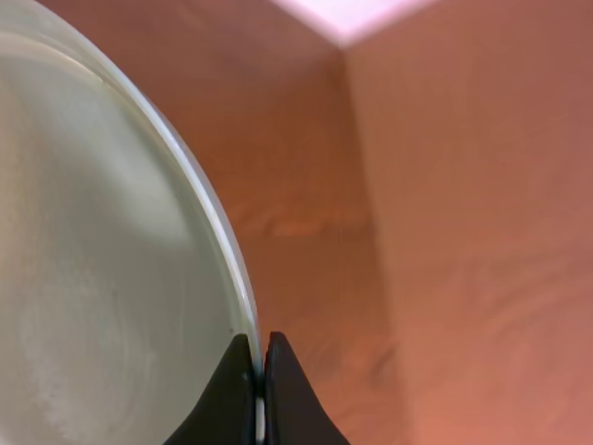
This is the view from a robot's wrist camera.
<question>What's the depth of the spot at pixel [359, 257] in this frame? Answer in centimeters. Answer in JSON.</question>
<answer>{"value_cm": 64.5}</answer>
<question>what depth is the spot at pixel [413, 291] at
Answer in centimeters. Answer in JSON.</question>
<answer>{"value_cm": 66.4}</answer>
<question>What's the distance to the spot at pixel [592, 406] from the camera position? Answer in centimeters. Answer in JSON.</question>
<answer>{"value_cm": 53.0}</answer>
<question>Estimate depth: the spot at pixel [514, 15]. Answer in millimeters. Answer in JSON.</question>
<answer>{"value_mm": 611}</answer>
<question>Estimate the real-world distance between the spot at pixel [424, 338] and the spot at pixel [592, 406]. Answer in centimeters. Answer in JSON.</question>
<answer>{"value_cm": 20.4}</answer>
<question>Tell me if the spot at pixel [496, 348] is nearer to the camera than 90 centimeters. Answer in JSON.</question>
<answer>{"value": true}</answer>
